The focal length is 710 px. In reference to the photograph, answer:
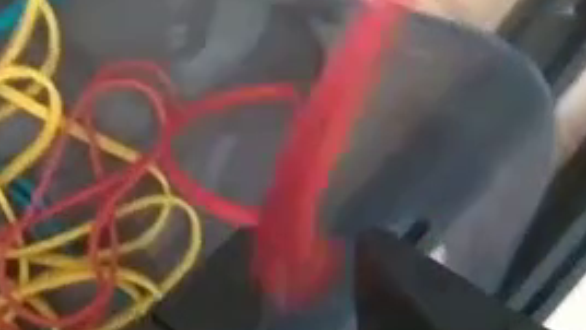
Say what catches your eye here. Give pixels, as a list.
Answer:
- blurred red band (324, 149)

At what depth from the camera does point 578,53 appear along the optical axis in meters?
0.21

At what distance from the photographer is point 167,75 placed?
7.33 inches

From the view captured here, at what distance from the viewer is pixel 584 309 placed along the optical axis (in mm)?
266

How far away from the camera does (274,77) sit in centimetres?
19.6

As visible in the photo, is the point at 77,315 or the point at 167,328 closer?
the point at 167,328

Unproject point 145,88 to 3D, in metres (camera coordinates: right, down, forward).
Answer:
(-0.039, -0.020, 0.185)

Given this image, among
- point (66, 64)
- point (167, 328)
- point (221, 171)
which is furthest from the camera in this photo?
point (221, 171)

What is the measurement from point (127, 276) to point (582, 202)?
14.7cm

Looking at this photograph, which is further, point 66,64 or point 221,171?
point 221,171

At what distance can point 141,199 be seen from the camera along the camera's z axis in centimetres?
19.3

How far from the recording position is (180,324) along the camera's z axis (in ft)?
0.24

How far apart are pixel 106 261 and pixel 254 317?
0.403 feet

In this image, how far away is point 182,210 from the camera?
199 mm

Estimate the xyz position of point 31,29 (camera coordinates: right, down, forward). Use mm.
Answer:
(-64, -33, 168)

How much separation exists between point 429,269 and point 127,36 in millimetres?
115

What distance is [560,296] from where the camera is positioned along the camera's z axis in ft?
0.81

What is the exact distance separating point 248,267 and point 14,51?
106 millimetres
